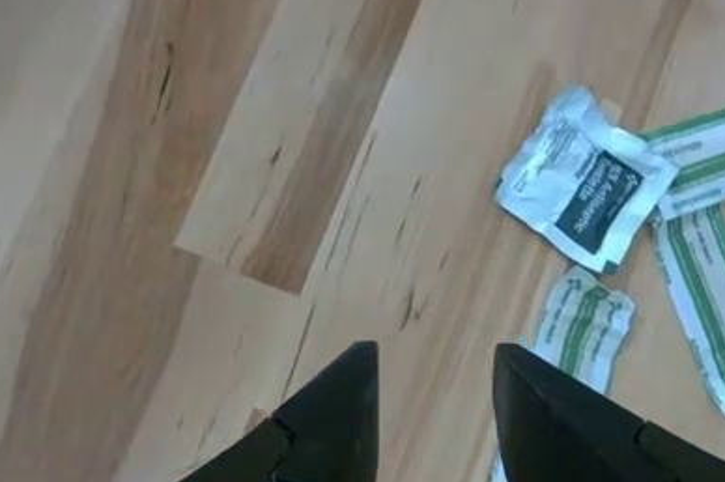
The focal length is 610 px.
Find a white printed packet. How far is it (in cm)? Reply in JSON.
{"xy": [587, 180], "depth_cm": 22.3}
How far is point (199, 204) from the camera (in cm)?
19.8
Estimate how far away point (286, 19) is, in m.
0.205
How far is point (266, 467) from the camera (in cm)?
6.2
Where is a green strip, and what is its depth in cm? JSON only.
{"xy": [707, 120], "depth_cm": 23.9}
